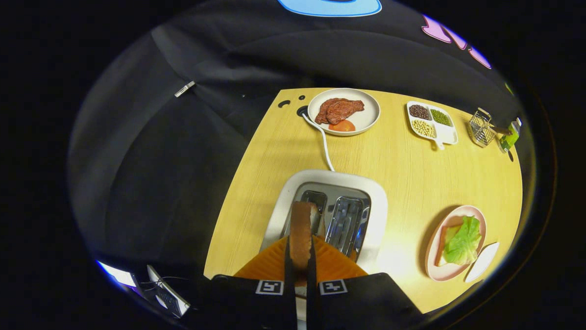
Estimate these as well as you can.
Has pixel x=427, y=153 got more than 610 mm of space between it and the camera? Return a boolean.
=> False
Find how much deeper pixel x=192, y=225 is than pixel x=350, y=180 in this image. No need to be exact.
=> About 399 mm
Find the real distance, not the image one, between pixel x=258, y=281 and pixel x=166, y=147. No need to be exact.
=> About 674 mm
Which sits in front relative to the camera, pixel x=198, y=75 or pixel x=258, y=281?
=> Pixel x=258, y=281
